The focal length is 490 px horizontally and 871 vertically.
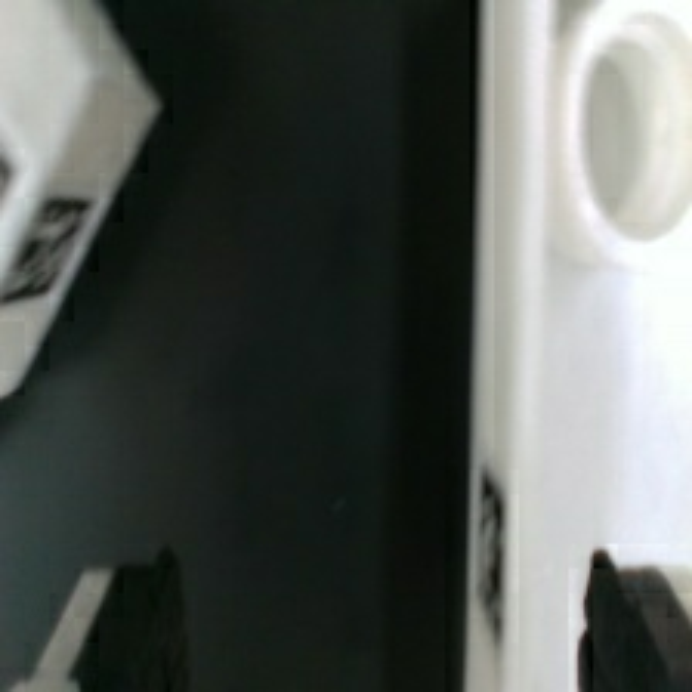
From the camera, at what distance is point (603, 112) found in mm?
125

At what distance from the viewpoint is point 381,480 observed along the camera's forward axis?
13.4cm

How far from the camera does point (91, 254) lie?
0.132 m

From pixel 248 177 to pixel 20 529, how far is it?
8.6 cm

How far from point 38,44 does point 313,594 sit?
0.323ft

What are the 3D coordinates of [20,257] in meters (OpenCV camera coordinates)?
(-0.071, -0.010, 0.106)

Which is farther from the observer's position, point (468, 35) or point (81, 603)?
point (468, 35)

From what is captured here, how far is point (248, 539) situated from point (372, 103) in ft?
0.246

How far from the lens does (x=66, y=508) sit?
0.449 feet

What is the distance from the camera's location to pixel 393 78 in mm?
126

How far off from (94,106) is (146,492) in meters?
0.062

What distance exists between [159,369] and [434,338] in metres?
0.075

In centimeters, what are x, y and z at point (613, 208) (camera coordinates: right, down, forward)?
(6.6, -1.9, 12.4)

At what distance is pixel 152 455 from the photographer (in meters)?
0.135

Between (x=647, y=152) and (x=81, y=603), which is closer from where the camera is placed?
(x=81, y=603)

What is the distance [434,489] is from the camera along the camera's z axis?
13.4 centimetres

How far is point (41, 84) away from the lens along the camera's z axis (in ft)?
0.323

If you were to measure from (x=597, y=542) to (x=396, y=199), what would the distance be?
0.076 m

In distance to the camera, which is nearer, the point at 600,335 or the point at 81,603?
the point at 81,603

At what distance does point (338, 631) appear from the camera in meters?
0.138

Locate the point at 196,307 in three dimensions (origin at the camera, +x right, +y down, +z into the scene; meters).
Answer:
(-0.042, -0.005, 0.132)
